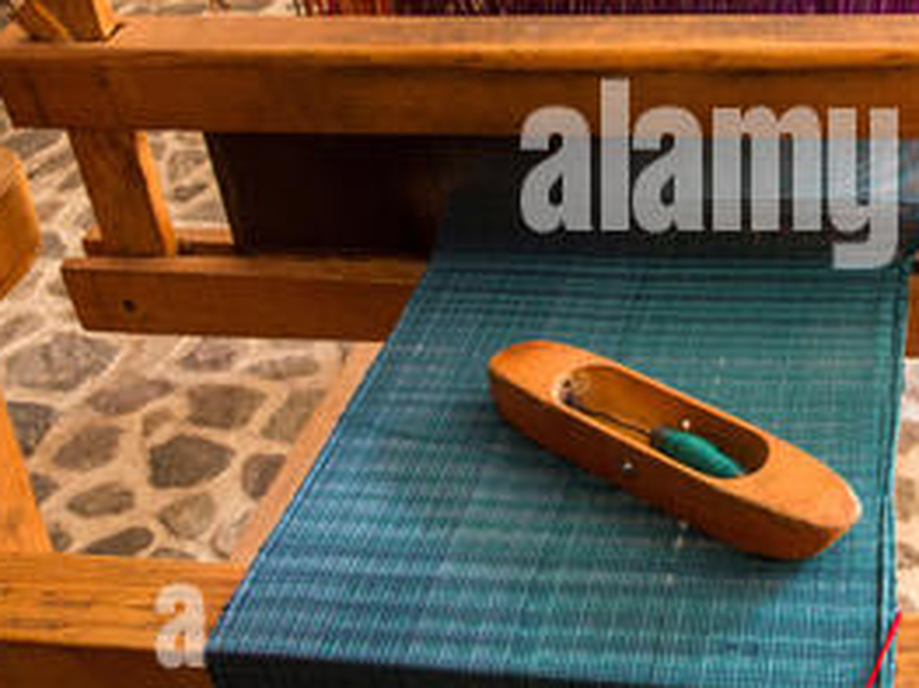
Question: Which is the far one, the striped woven textile located at [564, 543] or the spot at pixel [319, 151]?
Answer: The spot at pixel [319, 151] lies farther out.

Question: The wooden beam located at [693, 78] is how far from the camera?
Answer: 1.49m from the camera.

Question: Distance between the striped woven textile located at [564, 543] and the wooden beam located at [693, 78] please
Answer: roughly 0.39m

Question: Given 1m, is the spot at pixel [190, 288] nearer the camera than that?
Answer: No.

